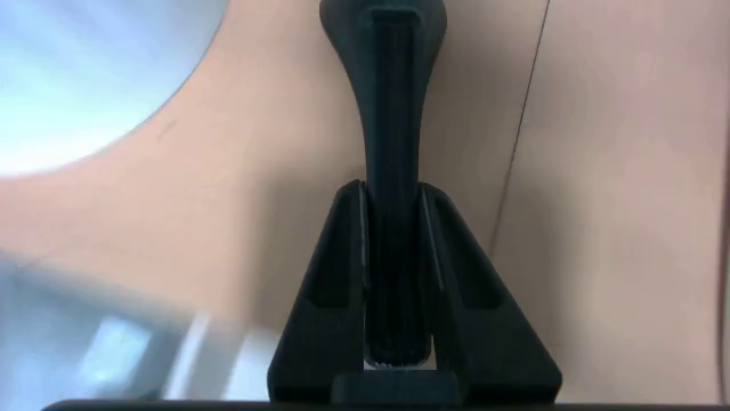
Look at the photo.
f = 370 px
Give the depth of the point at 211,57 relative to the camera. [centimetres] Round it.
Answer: Approx. 17 centimetres.
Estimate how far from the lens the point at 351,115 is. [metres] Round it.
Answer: Approx. 0.16 metres.
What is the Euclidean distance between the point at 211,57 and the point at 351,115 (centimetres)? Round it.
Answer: Approx. 7 centimetres.
